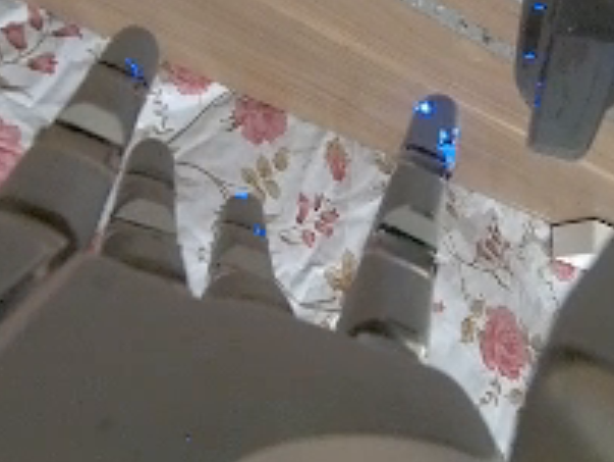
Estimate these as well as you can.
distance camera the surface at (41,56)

23.7 in

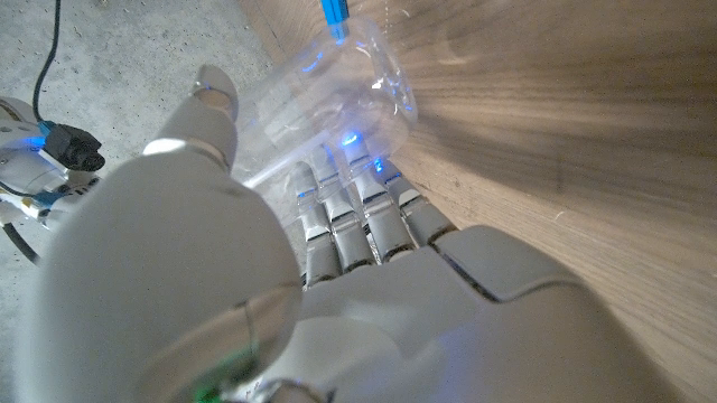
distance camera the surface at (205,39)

26.0 in

